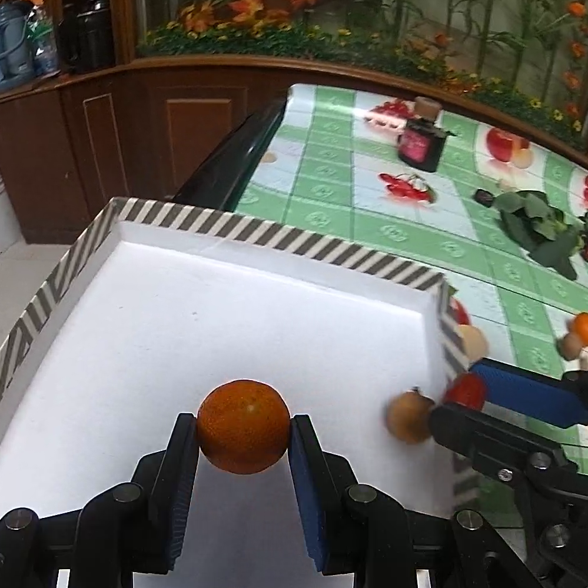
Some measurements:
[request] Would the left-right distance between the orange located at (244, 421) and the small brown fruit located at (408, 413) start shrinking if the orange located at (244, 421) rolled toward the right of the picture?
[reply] Yes.
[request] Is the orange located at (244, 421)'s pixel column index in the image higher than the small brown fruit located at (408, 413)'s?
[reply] No.
